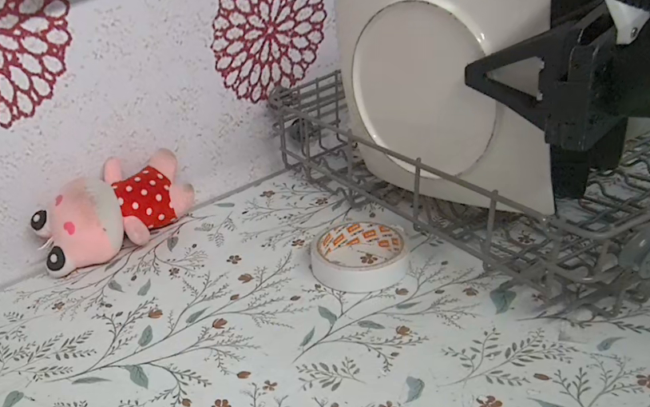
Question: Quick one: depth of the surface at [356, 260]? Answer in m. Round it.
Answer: Roughly 0.58 m

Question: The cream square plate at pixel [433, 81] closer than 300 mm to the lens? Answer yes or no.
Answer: No

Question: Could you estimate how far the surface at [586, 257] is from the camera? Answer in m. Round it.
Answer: Roughly 0.60 m

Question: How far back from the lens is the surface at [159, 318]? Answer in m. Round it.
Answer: Roughly 0.54 m

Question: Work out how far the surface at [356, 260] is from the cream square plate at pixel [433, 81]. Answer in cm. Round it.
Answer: Roughly 16 cm

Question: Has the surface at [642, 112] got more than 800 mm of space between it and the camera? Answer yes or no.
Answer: No

